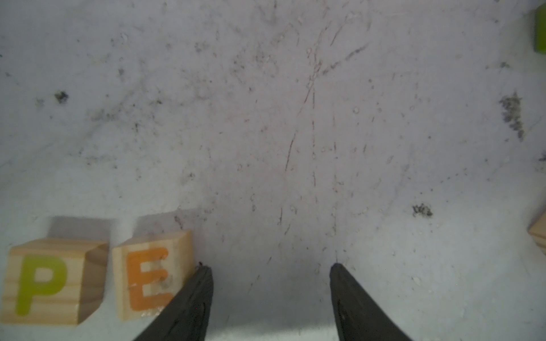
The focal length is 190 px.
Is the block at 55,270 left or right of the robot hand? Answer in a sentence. Measured against the claw, the block at 55,270 lies left.
